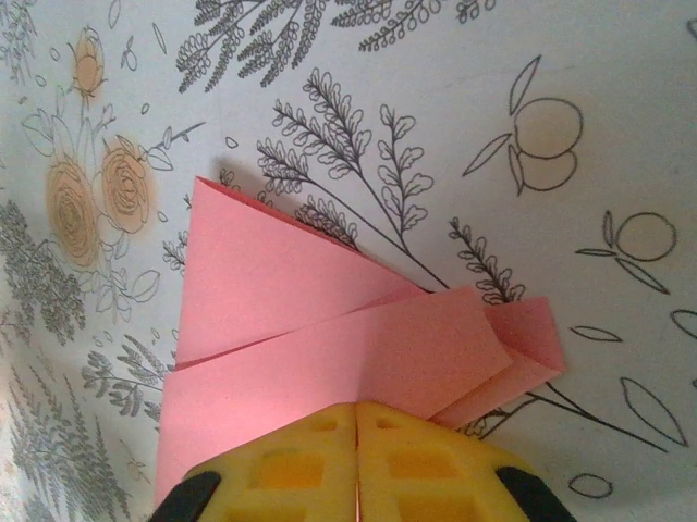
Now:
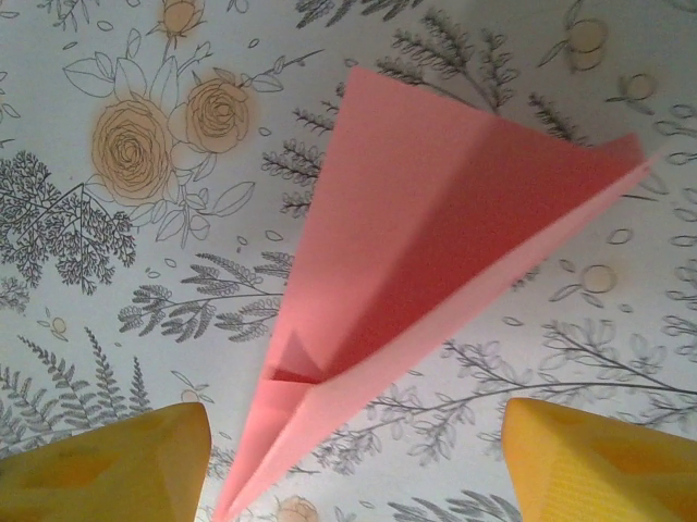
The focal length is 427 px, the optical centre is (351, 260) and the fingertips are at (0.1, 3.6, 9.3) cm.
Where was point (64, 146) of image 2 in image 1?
[32, 200]
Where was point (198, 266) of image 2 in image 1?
[127, 348]
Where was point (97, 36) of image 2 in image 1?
[37, 91]
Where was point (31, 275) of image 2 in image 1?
[29, 315]
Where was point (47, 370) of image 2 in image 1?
[47, 400]
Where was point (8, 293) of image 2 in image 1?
[19, 325]
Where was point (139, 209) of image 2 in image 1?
[83, 276]
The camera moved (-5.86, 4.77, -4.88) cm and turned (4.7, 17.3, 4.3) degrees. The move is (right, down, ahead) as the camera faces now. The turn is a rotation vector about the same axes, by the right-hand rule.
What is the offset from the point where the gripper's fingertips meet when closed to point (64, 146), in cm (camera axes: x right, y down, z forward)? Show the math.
In image 1: (32, 200)
Lens distortion: small
With the camera's turn undone = (32, 200) rotated by (-4.7, -17.3, -4.3) degrees = (-238, 259)
Parallax in x = -238 - 64 = -302 px
Pixels from centre = -238 - 351 = -589 px
Depth = (focal length * move right - pixels from centre * move ahead) / parallax = (427 * (-5.86) - (-589) * (-4.88)) / (-302) = (-2502.22 - 2874.32) / (-302) = -5376.54 / (-302) = 17.8 cm
Right of the camera = (x - centre x) * depth / focal length = (64 - 351) * 17.8 / 427 = -12.0 cm
Down from the camera = (y - centre y) * depth / focal length = (146 - 260) * 17.8 / 427 = -4.8 cm
Offset = (right, down, depth) - fingertips = (-12.0, -4.8, 17.8) - (0.1, 3.6, 9.3) = (-12.1, -8.4, 8.5) cm
Would closing now pinch that exact spot? no
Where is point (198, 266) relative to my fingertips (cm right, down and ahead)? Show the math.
In image 1: (127, 348)
Lens distortion: small
With the camera's turn undone = (127, 348) rotated by (-4.7, -17.3, -4.3) degrees = (-74, 440)
Parallax in x = -74 - 198 = -272 px
Pixels from centre = -74 - 351 = -425 px
Depth = (focal length * move right - pixels from centre * move ahead) / parallax = (427 * (-5.86) - (-425) * (-4.88)) / (-272) = (-2502.22 - 2074) / (-272) = -4576.22 / (-272) = 16.8 cm
Right of the camera = (x - centre x) * depth / focal length = (198 - 351) * 16.8 / 427 = -6.0 cm
Down from the camera = (y - centre y) * depth / focal length = (266 - 260) * 16.8 / 427 = 0.2 cm
Offset = (right, down, depth) - fingertips = (-6.0, 0.2, 16.8) - (0.1, 3.6, 9.3) = (-6.1, -3.4, 7.5) cm
Would closing now pinch that exact spot? no
